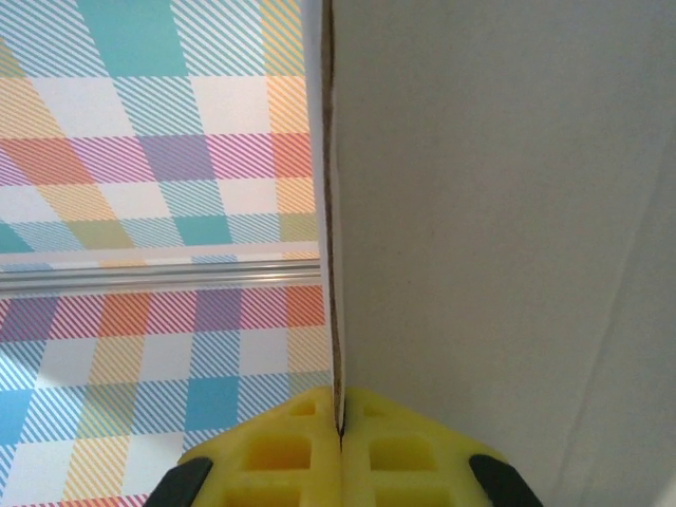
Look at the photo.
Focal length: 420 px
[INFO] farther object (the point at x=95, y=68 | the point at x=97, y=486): point at x=97, y=486
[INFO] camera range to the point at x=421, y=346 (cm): 12.1
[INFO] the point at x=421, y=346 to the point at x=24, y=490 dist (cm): 78.9
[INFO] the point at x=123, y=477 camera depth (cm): 64.8
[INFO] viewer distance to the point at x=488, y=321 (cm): 12.4
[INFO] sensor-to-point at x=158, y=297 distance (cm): 81.0
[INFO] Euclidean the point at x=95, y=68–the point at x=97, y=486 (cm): 60.6
